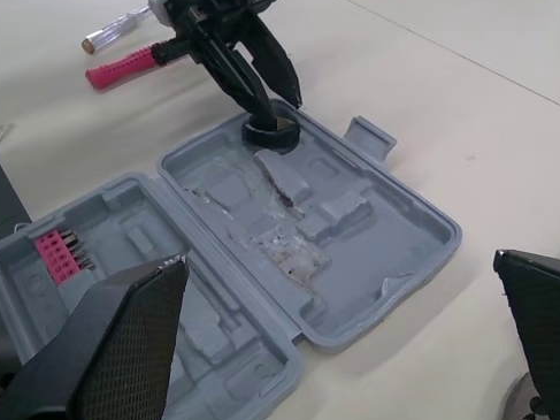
A straight line from the surface at column 484, row 189 to the surface at column 5, row 120 would be 16.4 in long.
In camera coordinates, the surface at column 155, row 1 has a depth of 12.5 in.
The surface at column 102, row 238 has a depth from the camera of 12.3 in.
Looking at the surface at column 393, row 46 and the surface at column 112, row 251, what sits nearer the lens is the surface at column 112, row 251.
